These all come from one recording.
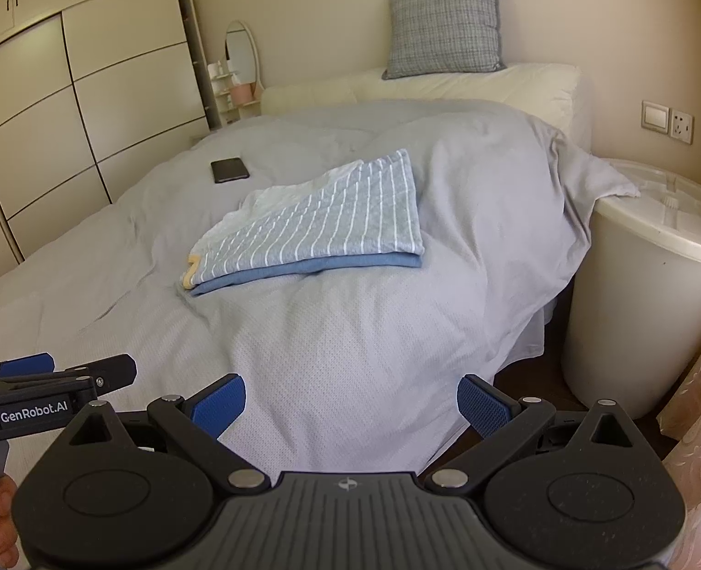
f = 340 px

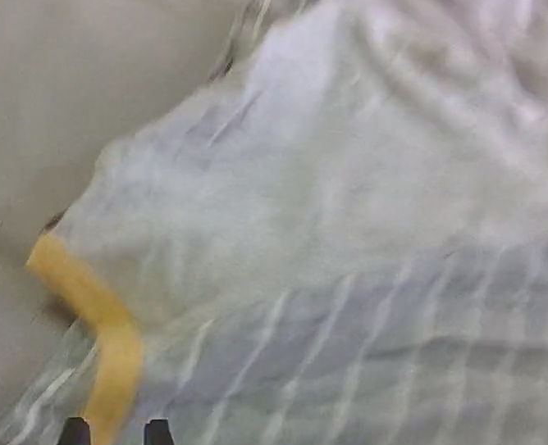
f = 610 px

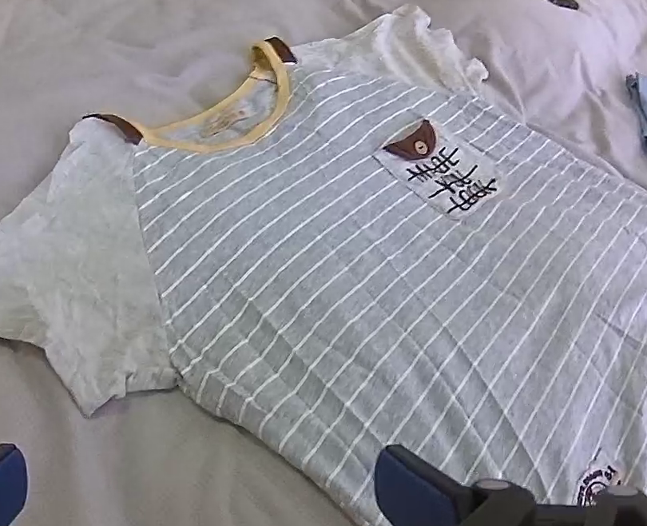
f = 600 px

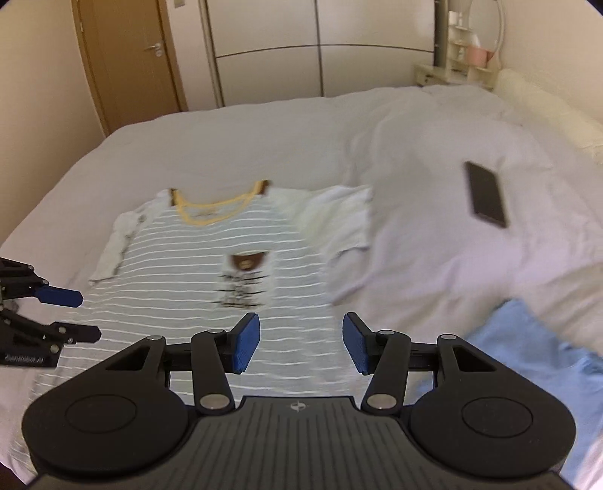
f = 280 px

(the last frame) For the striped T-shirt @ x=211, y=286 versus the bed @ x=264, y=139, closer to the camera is the striped T-shirt.
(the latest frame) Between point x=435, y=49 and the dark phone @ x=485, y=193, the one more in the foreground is the dark phone @ x=485, y=193.
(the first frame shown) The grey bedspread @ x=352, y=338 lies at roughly 31.8cm from the camera.
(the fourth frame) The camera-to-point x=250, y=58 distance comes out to 152.6cm.
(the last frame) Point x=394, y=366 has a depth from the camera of 7.2cm.
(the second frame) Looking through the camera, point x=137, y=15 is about 25.3cm away.
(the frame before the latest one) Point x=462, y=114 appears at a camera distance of 65.5cm.
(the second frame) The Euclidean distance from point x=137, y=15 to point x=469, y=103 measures 15.3cm.
